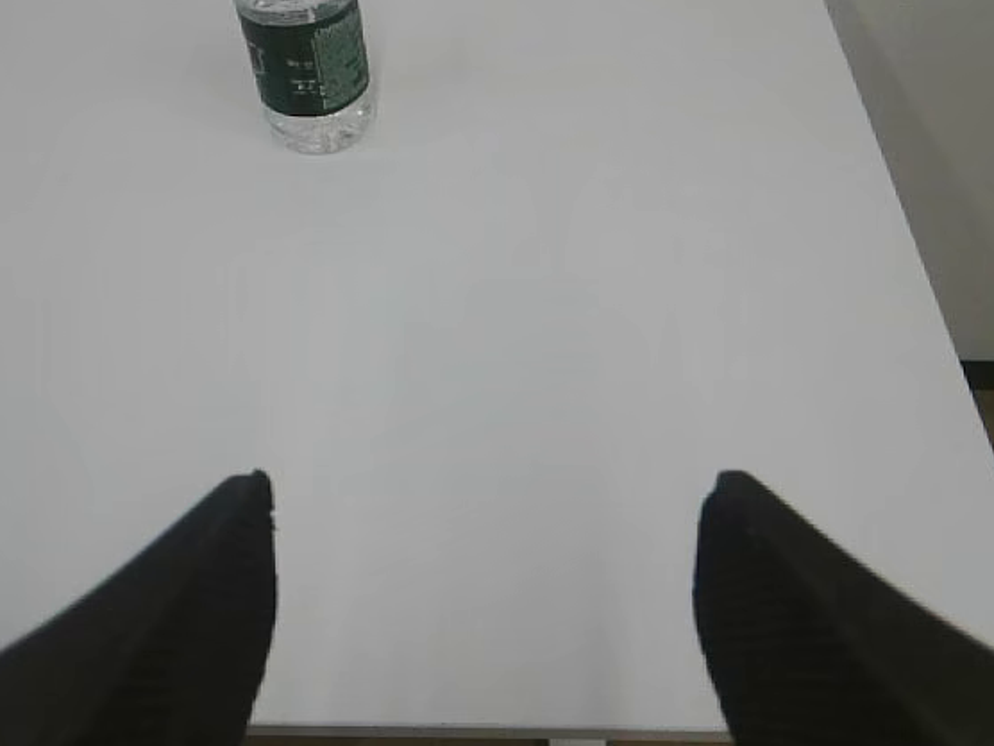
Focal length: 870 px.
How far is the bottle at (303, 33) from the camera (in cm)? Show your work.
Real span: about 5.7 cm
Edge pixels: (245, 43), (362, 24)
Span in pixels = sqrt((362 - 245)^2 + (43 - 24)^2) = 119 px
Depth = focal length * real span / span in pixels = 870 * 5.7 / 119 = 41.7 cm
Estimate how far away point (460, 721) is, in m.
0.307
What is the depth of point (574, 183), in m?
0.471
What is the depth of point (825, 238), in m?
0.450
